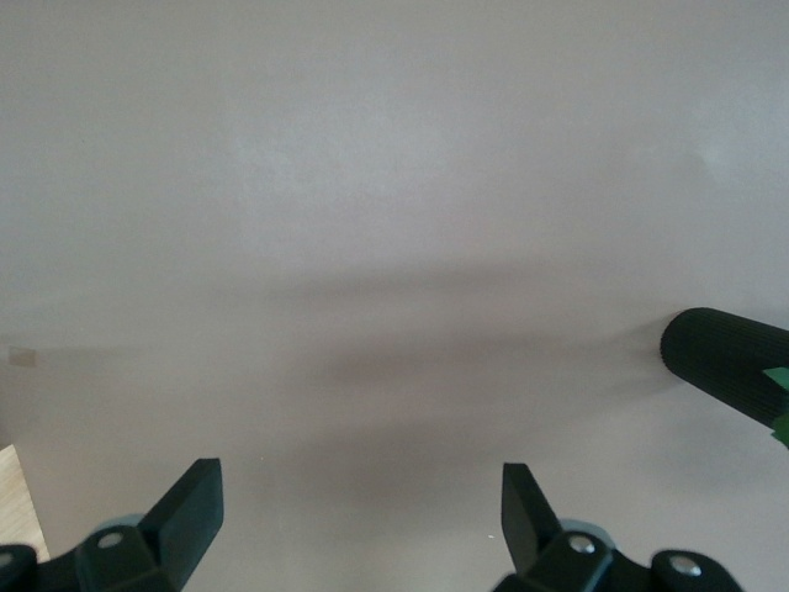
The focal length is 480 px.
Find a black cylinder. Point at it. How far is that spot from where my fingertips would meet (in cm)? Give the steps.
Where the fingertips would meet: pixel (366, 471), depth ≈ 16.4 cm
Black cylinder: pixel (721, 358), depth ≈ 50.0 cm
Ahead = object depth − fingertip depth = 50.0 − 16.4 = 33.6 cm
Right of the fingertips ≈ 35.4 cm
Down from the fingertips ≈ 0.4 cm
Total distance = √(ahead² + right² + down²) = √(33.6² + 35.4² + 0.4²) = 48.8 cm
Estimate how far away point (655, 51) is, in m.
0.539
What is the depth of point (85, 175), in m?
0.527
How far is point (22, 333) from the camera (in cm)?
55.3
